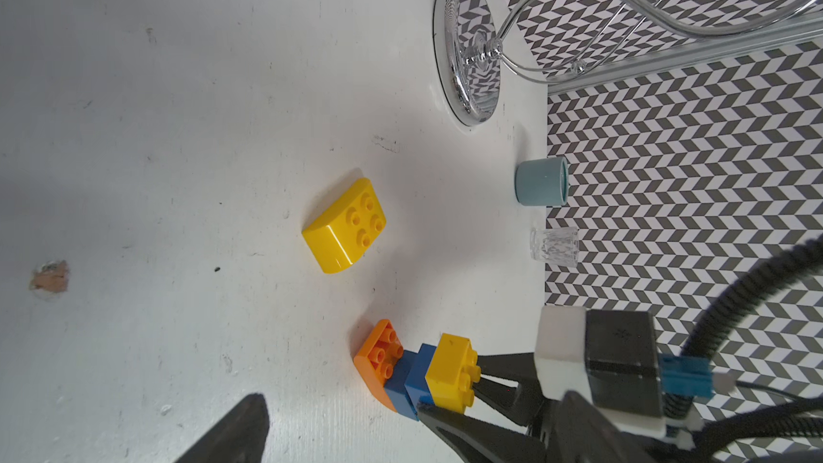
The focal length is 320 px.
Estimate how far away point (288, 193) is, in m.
0.199
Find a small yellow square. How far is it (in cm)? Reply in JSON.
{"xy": [452, 372], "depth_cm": 20.4}
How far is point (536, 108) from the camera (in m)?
0.703
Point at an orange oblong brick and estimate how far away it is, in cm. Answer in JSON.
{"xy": [379, 355], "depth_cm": 23.9}
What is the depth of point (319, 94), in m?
0.221
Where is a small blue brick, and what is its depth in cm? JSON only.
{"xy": [417, 389], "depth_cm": 22.0}
